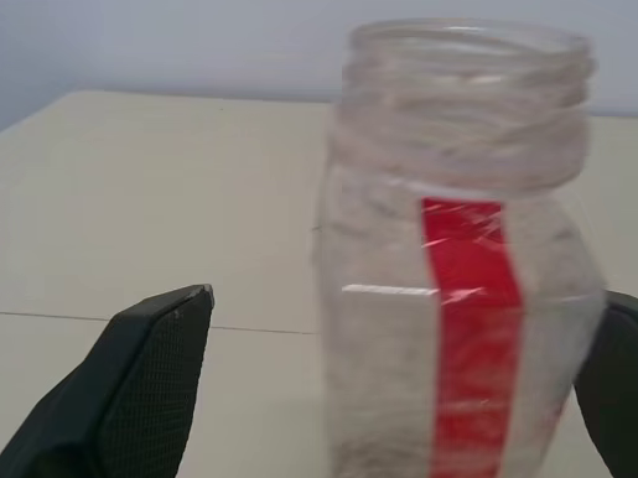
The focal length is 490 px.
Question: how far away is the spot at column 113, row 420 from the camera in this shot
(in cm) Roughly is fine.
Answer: The camera is 6 centimetres from the spot at column 113, row 420.

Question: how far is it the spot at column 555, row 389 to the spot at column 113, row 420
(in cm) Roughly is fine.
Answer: Around 7 centimetres.

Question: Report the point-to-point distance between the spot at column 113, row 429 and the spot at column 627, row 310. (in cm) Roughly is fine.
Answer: It comes to 8 centimetres.

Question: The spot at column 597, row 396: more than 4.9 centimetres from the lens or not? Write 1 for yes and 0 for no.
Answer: 1

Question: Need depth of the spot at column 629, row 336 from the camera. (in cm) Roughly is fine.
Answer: 7 centimetres or so.

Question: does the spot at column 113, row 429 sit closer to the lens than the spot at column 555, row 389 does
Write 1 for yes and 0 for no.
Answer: 1

